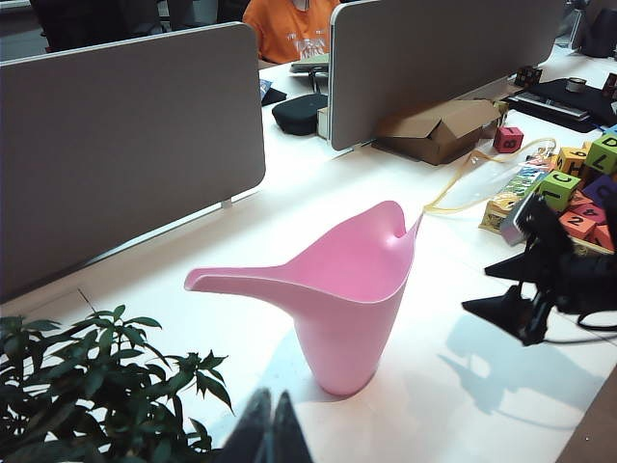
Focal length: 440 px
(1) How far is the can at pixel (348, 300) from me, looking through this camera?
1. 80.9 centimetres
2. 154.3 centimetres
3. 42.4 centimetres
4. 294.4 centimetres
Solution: 3. 42.4 centimetres
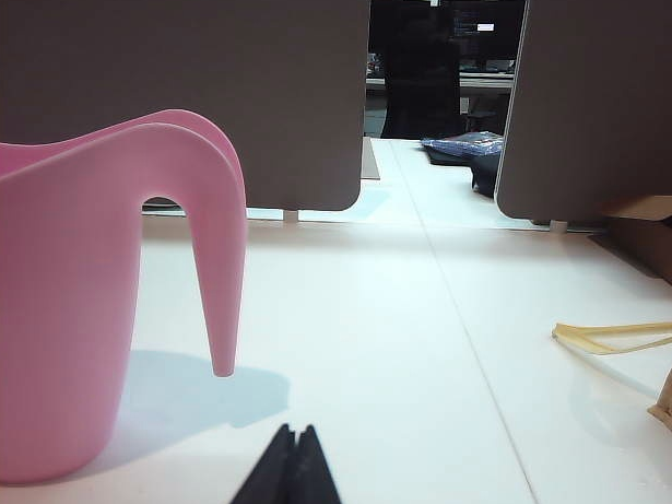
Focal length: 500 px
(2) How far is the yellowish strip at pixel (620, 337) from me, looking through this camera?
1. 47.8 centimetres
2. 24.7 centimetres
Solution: 1. 47.8 centimetres
